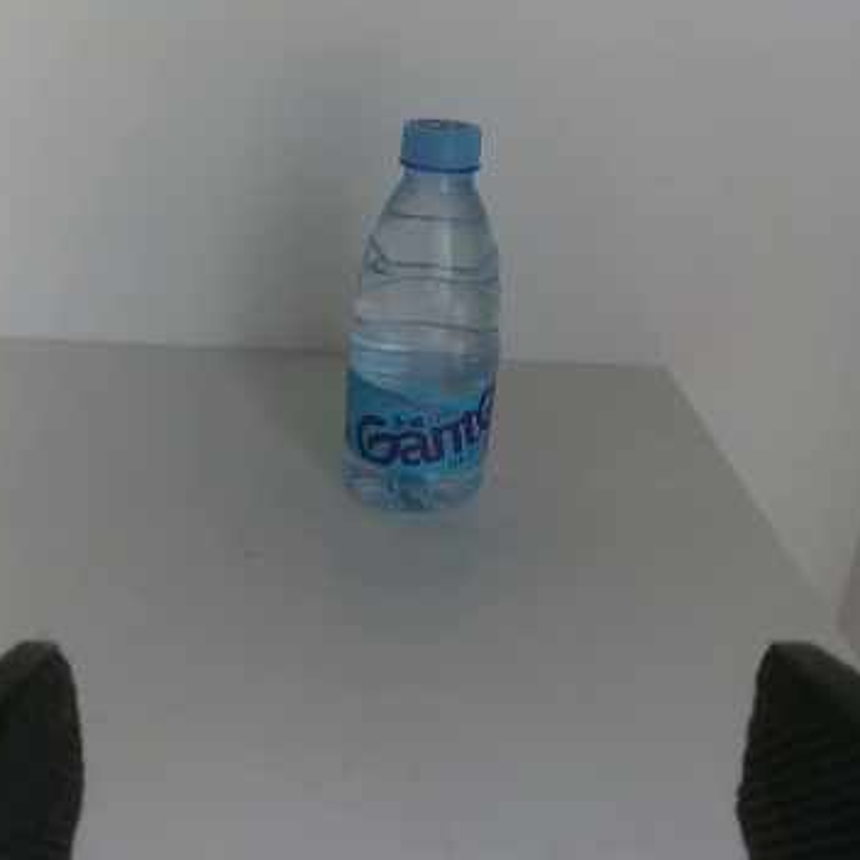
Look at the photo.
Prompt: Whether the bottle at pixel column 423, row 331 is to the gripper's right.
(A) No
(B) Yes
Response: (B) Yes

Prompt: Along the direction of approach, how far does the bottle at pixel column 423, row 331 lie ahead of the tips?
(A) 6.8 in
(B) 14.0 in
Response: (B) 14.0 in

